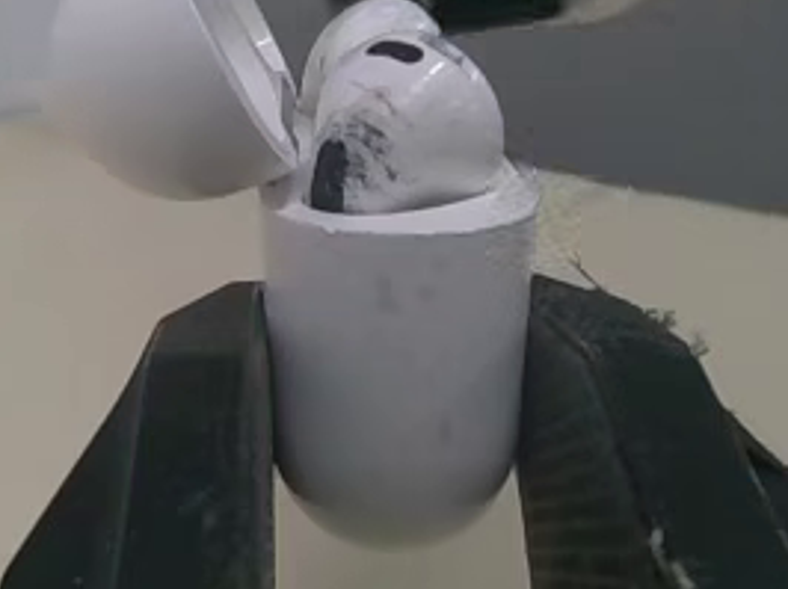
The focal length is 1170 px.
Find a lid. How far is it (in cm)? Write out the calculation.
Position in the image: (155, 66)
Edge pixels: (61, 132), (266, 19)
Apparent size = sqrt((266 - 61)^2 + (132 - 19)^2) = 234 px
Real size: about 1.8 cm
Depth = focal length * real size / apparent size = 1170 * 1.8 / 234 = 9.0 cm
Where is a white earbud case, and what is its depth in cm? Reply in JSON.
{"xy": [389, 371], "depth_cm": 8.2}
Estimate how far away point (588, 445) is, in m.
0.07
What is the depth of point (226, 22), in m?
0.08
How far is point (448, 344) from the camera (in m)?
0.08
